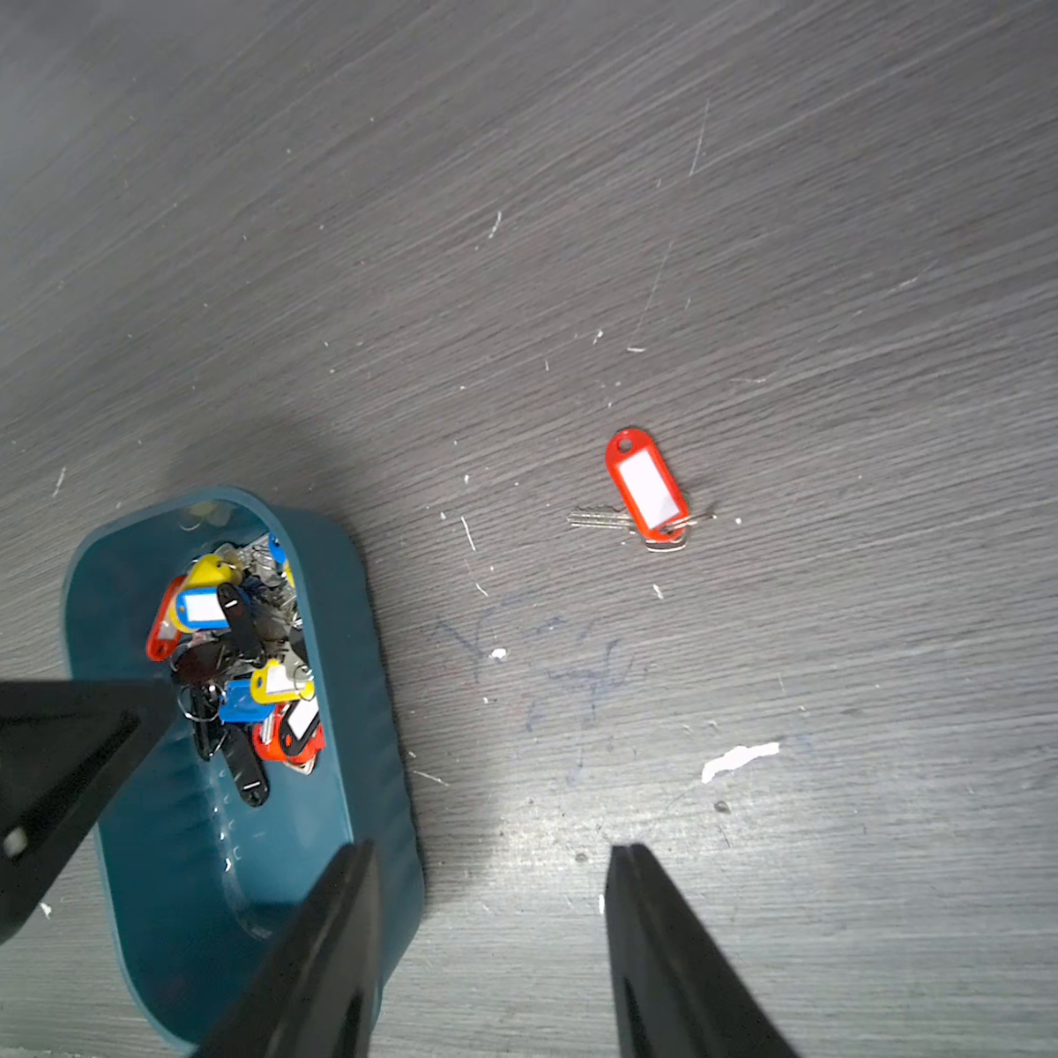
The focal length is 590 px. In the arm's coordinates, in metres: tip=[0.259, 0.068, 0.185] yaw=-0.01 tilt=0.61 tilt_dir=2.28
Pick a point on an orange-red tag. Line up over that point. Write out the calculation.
Orange-red tag: pixel (637, 468)
Where the gripper would land: (682, 652)
Offset right in the image ~ -0.019 m
Offset up in the image ~ 0.074 m
Image right, in the arm's axes = (cos(yaw), sin(yaw)) = (cos(-0.01), sin(-0.01)) = (1.000, -0.010)
Image up, in the arm's axes = (-sin(yaw), cos(yaw)) = (0.010, 1.000)
Move = offset right * image right + offset up * image up = -0.019 * (1.000, -0.010) + 0.074 * (0.010, 1.000) = (-0.018, 0.074) m
Target = tip + move = (0.259, 0.068) + (-0.018, 0.074) = (0.241, 0.142) m
Distance to move = sqrt((-0.018)**2 + 0.074**2) = 0.076 m
Lined up to begin with (within 0.02 m)? 0.076 >= 0.02, so no
